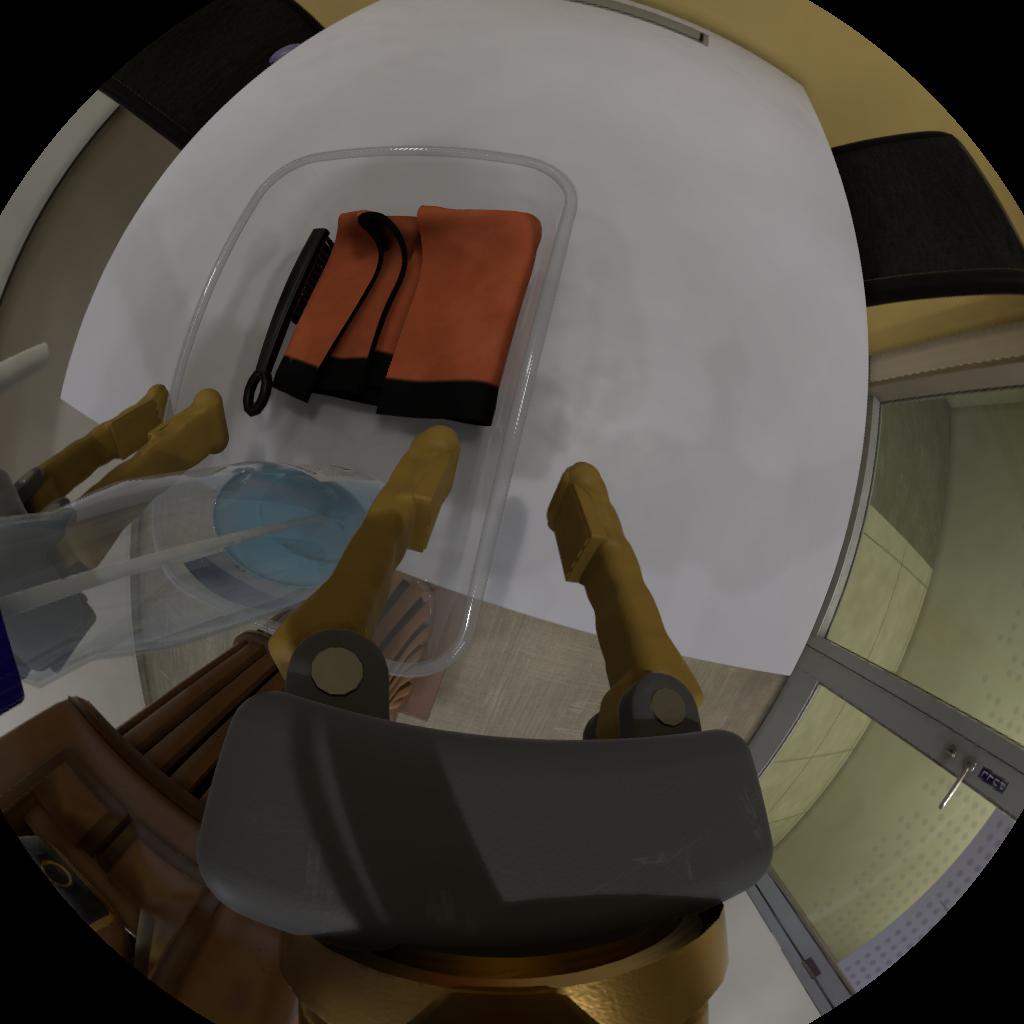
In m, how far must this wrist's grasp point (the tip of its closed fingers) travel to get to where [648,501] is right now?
0.116

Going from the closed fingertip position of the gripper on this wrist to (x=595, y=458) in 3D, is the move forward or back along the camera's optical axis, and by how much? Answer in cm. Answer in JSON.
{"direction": "forward", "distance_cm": 7.2}

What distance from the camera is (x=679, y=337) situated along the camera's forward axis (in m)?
0.202

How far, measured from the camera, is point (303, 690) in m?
0.045

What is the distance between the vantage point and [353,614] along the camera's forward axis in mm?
63

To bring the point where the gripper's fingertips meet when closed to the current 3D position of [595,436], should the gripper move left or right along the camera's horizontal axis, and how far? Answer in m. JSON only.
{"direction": "right", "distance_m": 0.052}

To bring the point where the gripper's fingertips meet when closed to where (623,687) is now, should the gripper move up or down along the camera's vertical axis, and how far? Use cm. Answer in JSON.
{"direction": "down", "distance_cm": 5.2}

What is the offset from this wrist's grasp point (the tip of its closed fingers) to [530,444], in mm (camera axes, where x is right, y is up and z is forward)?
(13, 26, 69)

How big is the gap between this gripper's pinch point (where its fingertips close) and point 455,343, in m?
0.085

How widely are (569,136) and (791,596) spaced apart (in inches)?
17.03

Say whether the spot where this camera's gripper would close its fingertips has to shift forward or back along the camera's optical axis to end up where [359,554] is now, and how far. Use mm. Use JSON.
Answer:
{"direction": "back", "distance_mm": 61}

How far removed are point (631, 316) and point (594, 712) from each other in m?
1.172

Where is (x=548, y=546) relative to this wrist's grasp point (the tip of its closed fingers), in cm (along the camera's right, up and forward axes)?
(2.4, -3.3, 7.5)

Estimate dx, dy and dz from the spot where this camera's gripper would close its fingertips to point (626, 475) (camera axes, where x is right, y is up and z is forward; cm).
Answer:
(7.2, 1.0, 7.4)

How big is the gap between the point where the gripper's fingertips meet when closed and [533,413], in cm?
8.2

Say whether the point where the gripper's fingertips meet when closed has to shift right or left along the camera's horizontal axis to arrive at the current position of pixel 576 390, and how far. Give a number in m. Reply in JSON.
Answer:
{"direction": "right", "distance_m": 0.041}

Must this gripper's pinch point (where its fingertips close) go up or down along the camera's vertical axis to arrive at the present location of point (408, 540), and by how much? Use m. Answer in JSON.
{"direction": "down", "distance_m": 0.021}

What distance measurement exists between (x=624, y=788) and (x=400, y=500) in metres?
0.083

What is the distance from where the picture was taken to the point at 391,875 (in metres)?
0.022

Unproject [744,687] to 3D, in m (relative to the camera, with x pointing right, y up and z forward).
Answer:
(0.910, -0.687, 1.072)
